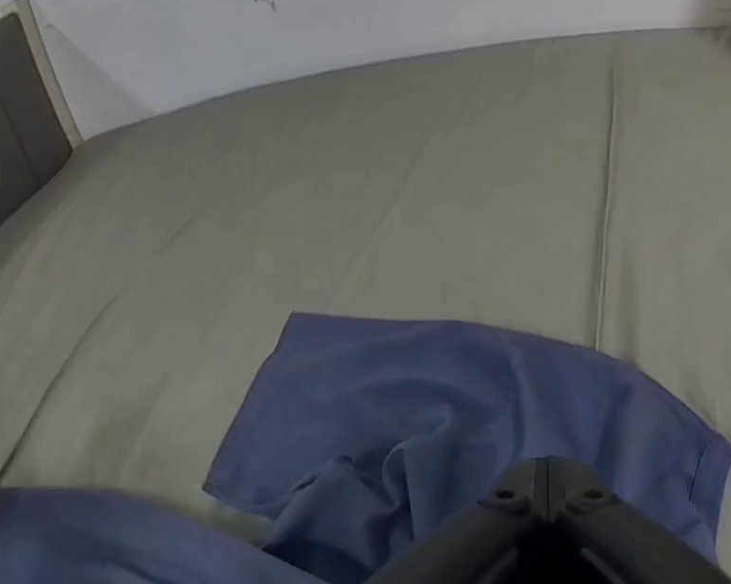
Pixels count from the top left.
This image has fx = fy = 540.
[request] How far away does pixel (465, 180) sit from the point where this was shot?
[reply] The depth is 54.5 cm.
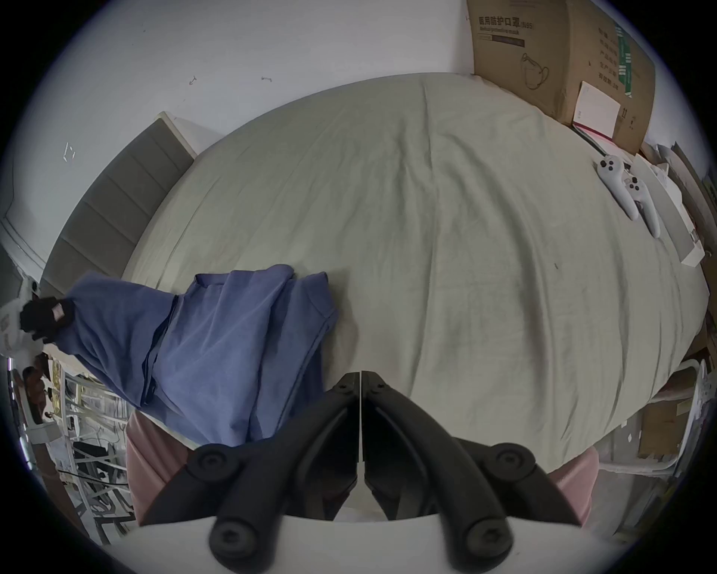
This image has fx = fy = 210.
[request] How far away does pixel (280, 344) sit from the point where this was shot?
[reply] The depth is 16.9 cm.
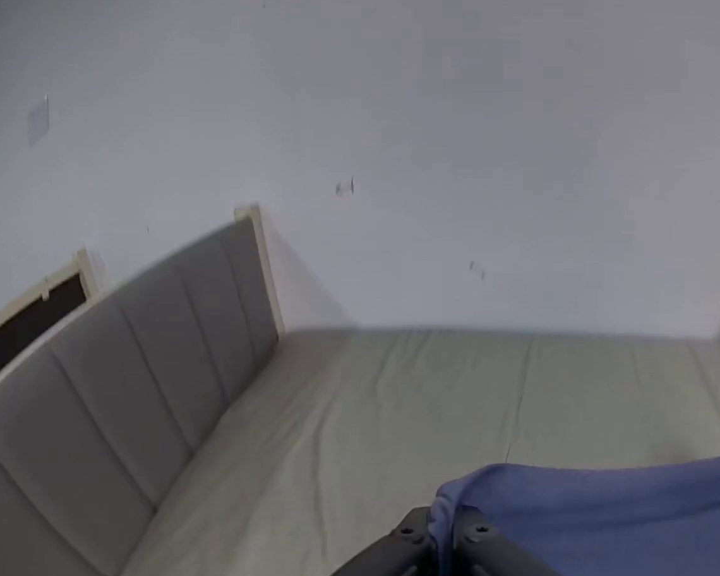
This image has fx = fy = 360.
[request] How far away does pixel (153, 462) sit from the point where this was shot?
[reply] The depth is 55.2 cm.
